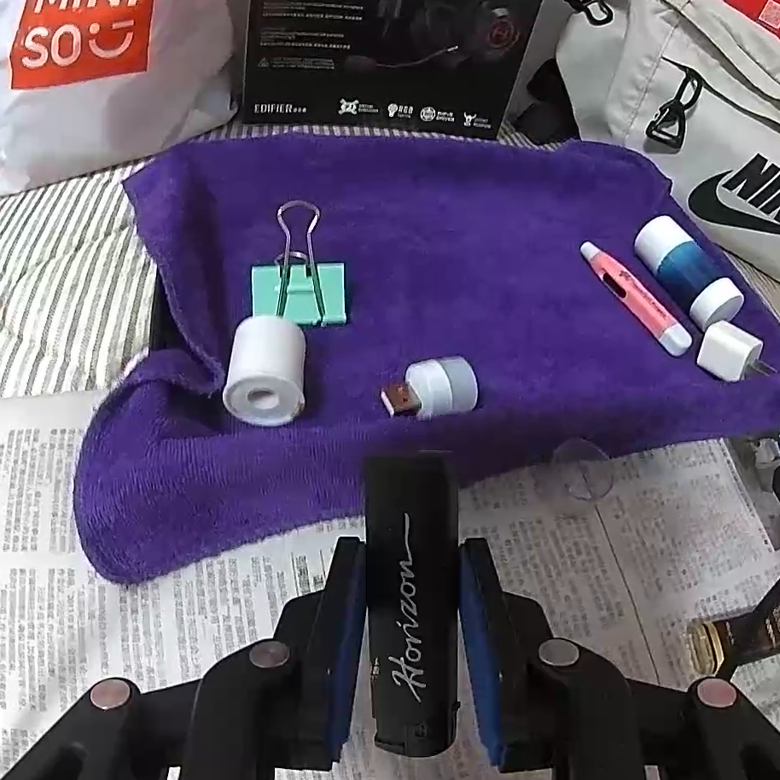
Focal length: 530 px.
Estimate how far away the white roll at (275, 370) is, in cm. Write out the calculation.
Physical span ≈ 2.7 cm
Opposite edges: (228, 370), (302, 371)
Apparent span = √((302 − 228)² + (371 − 370)²) = 74 px
Distance from the camera = focal length × physical span ÷ apparent span = 530 × 2.7 ÷ 74 = 19.3 cm
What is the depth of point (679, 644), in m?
0.175
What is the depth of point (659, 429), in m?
0.214
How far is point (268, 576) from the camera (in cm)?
16.8
